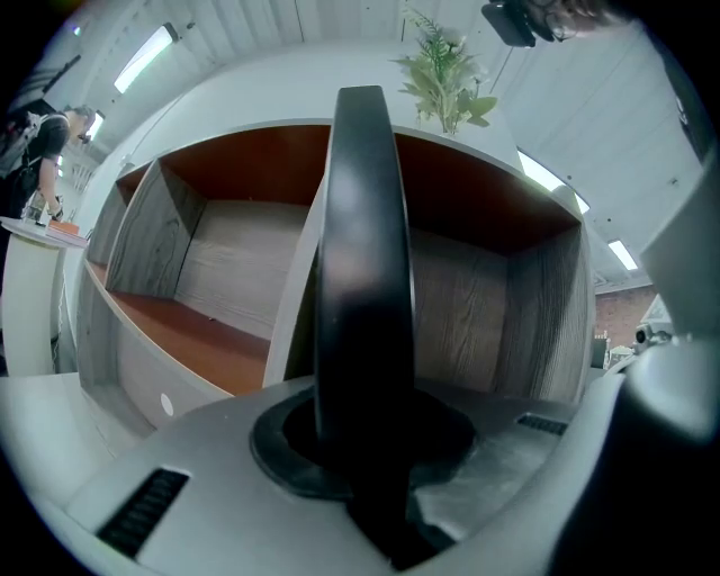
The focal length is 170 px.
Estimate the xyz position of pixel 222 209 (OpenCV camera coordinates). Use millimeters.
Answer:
(-253, -143, 244)

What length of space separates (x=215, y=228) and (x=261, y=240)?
111mm

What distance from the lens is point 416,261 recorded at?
0.225 m

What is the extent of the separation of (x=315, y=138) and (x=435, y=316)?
0.791 feet

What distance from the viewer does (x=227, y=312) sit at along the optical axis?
0.218m

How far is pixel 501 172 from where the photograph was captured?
104 millimetres

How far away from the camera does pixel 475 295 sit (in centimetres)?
21.7

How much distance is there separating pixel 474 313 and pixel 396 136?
0.231m

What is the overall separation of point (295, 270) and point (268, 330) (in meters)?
0.170

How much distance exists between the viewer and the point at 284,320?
0.085 m

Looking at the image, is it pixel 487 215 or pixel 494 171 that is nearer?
pixel 494 171

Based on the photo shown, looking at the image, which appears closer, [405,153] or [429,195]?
[405,153]

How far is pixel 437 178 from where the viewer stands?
139mm

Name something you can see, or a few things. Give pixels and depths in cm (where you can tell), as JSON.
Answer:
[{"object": "plant", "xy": [444, 80]}, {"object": "shelf", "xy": [495, 303], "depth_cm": 21.5}, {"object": "upright divider", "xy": [296, 320], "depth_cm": 8.6}]

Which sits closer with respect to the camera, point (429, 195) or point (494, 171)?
point (494, 171)

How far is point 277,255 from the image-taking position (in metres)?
0.230

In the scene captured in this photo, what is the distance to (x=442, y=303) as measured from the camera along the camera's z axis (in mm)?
216

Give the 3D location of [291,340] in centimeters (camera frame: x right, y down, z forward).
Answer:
(-3.6, 2.8, 8.4)
